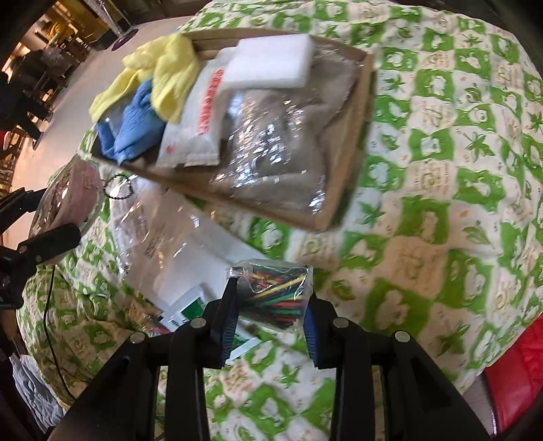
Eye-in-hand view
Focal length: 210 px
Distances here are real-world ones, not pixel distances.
* **Distance (the spot at (232, 396), the spot at (415, 279)):** 185 mm.
* **the spot at (205, 210) to the spot at (325, 195) straight line:** 86 mm.
* **distance from camera to the spot at (310, 165):** 121 mm.
